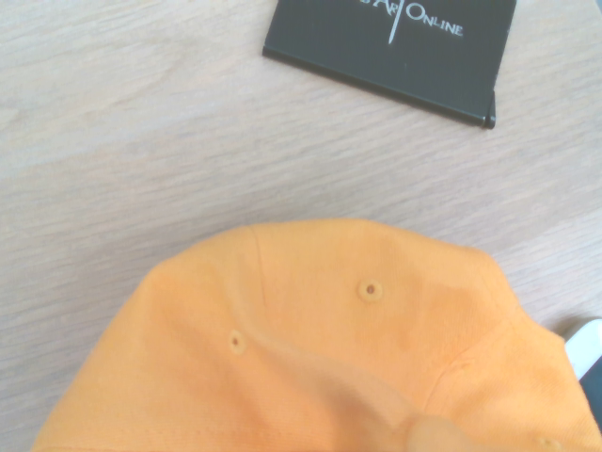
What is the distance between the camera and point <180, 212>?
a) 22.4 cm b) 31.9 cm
a
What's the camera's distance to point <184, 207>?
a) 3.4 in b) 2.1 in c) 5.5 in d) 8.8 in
d
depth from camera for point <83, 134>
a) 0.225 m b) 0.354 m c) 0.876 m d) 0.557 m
a
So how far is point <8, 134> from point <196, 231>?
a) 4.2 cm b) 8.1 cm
b
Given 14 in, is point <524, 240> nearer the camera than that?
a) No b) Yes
b
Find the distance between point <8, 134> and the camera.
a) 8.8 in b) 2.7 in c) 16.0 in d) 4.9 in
a
